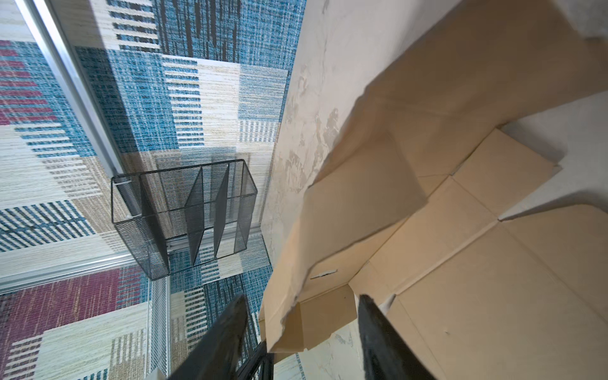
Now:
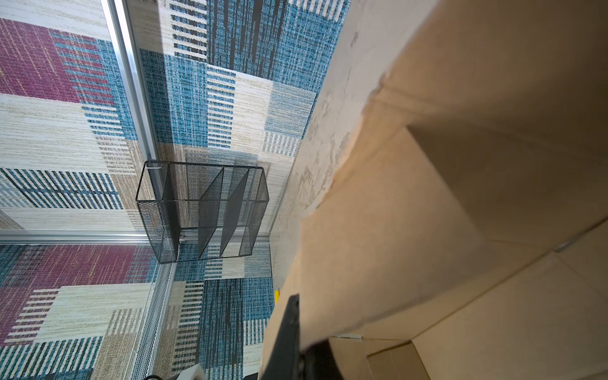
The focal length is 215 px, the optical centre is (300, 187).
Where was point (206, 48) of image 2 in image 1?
[157, 36]
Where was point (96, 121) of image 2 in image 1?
[38, 143]
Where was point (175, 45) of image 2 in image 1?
[118, 36]
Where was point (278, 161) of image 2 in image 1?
[257, 149]
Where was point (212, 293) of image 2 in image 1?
[214, 295]
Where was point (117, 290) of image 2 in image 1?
[111, 318]
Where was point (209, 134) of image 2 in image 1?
[178, 134]
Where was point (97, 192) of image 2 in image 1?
[59, 222]
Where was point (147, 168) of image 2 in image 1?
[115, 184]
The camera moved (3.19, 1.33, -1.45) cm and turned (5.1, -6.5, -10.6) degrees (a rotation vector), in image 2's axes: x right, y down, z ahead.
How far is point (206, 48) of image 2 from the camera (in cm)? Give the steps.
Same point in image 1: (157, 36)
Lens distortion: small, but non-square pixels can throw off triangulation
Depth by eye ≈ 44.1 cm
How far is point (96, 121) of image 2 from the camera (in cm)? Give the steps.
Same point in image 1: (38, 143)
Lens distortion: small
With the camera's turn undone = (38, 143) rotated by (-5.1, 6.5, 10.6) degrees = (105, 127)
Parallax in x = 105 − 96 = 9 px, too small to triangulate
Depth by eye ≈ 49.5 cm
